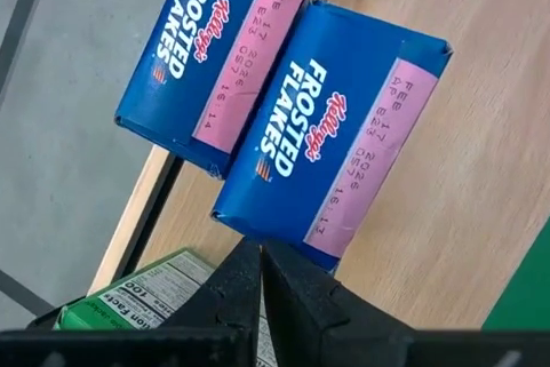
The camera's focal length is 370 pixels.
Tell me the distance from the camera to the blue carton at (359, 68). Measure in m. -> 0.095m
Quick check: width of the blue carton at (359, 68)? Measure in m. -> 0.038m
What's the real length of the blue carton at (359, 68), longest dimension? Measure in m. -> 0.062m
